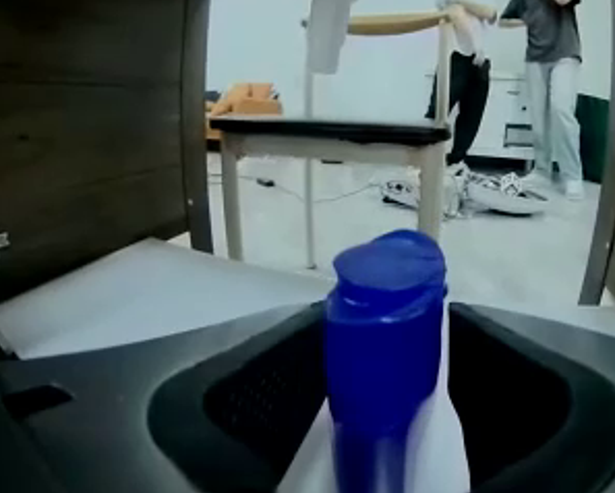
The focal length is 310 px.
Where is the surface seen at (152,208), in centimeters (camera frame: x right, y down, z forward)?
(-26.2, -5.3, 52.6)

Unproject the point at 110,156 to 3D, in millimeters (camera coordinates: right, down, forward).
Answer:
(-294, -114, 434)

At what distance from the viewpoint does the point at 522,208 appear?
108.0 centimetres

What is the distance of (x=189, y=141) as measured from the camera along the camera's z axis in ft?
1.82

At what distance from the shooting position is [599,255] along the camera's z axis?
0.33m

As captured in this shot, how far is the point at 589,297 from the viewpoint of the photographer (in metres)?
0.36

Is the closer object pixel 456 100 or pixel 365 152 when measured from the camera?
pixel 365 152

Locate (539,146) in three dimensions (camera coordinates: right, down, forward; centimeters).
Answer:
(143.4, -56.5, 151.8)

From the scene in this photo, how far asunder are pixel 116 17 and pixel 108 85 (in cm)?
9.9

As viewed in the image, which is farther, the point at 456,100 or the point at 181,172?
the point at 456,100

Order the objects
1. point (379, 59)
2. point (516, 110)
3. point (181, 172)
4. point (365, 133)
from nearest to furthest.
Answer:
point (365, 133)
point (181, 172)
point (516, 110)
point (379, 59)

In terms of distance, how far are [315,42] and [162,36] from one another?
0.35m

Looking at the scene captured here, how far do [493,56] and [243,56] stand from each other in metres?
2.61

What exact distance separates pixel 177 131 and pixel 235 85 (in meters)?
3.03

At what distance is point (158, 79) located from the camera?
1.516 ft

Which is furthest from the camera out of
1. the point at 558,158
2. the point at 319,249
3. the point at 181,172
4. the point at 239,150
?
the point at 558,158

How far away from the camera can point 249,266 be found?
0.44 meters

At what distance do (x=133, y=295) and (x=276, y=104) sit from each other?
9.727 ft

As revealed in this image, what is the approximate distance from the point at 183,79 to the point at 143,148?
139 mm

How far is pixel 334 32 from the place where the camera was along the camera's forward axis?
235mm

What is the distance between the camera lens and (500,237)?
38.88 inches

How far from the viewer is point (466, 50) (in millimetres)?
1342
